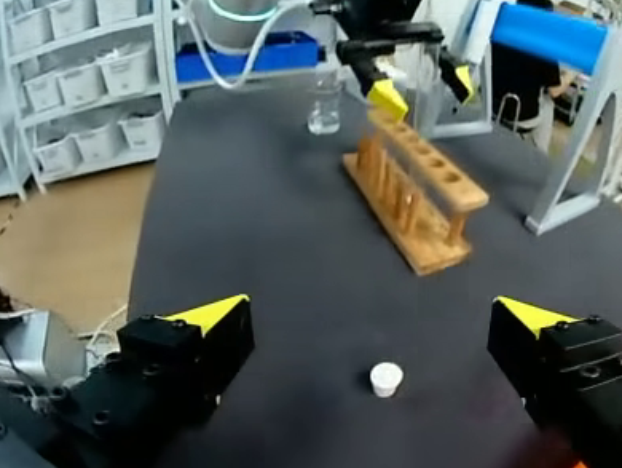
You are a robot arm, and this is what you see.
### Give the depth of the point at [232, 168] relative to the camera. [cm] No need to be exact.
51

### distance the point at [265, 192] and the point at [222, 31]
[cm] No need to be exact.
23

### In this picture, how far from the camera is the point at [265, 192]? [cm] No need to be exact.
46

### Measure the point at [232, 168] to the point at [405, 257], straight line. [cm] No need to be exact.
30

### Report the depth value at the point at [222, 31]. [cm] No need to be exact.
39

### Let me know whether the point at [106, 53] is farther from the camera than 80cm. True or false?
true

### dist the point at [106, 53] to the point at [329, 155]? [cm] No need to be exact.
192

